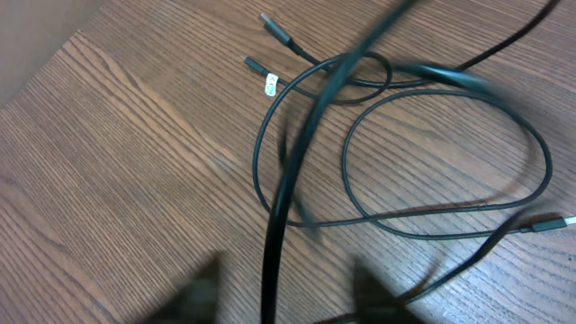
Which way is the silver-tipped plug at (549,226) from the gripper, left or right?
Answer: Right
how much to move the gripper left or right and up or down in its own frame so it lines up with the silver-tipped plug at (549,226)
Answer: 0.184 m right / 0.057 m down
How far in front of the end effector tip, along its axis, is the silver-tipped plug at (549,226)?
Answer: 0.093 m
